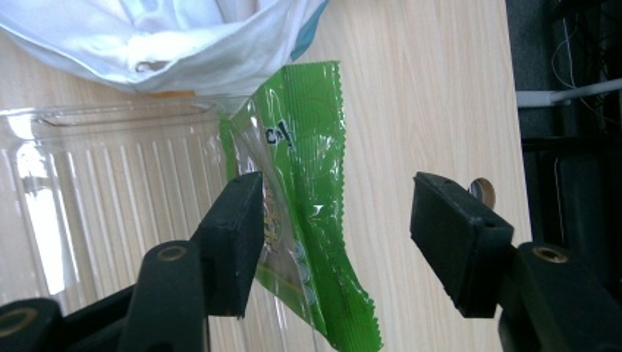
**Quick one: how much further out is point [311, 52] than the packet at [311, 182]? Reply in plain English.**
Roughly 159 mm.

**I need to know: is point [396, 109] over 200 mm from the camera? Answer yes or no.**
Yes.

**Estimate the distance from the camera to point [272, 179]. Reply in plain English.**
It's 129 mm away.

**Judge whether point [115, 178] lies more than 100 mm away from the camera. Answer yes or no.**
Yes.

